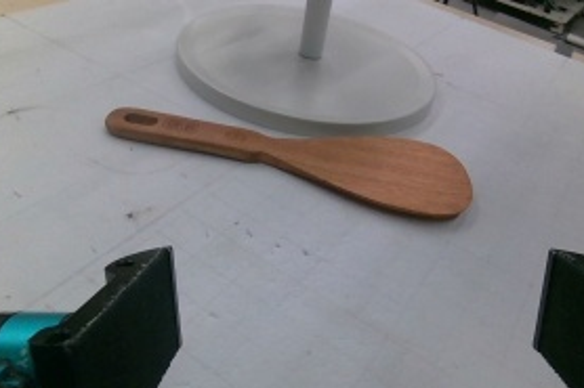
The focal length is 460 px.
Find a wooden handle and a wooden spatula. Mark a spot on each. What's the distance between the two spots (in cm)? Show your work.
Wooden handle: pixel (137, 124), depth ≈ 26.8 cm
Wooden spatula: pixel (398, 173), depth ≈ 27.9 cm
Offset across the image ≈ 15.8 cm
Depth offset = 27.9 - 26.8 = 1.1 cm
Total distance = √(offset across the image² + depth offset²) = √(15.8² + 1.1²) = 15.8 cm
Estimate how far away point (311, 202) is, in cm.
25.7
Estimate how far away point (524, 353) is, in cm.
20.8
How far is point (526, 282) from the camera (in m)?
0.241
